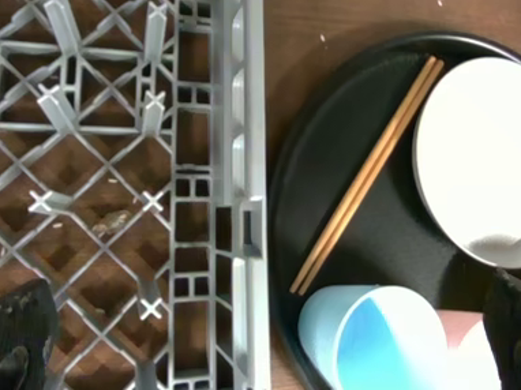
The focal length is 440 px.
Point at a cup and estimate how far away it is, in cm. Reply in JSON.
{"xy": [371, 327], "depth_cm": 30.5}
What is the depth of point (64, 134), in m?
0.296
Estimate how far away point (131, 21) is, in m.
0.323
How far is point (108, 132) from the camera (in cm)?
30.3
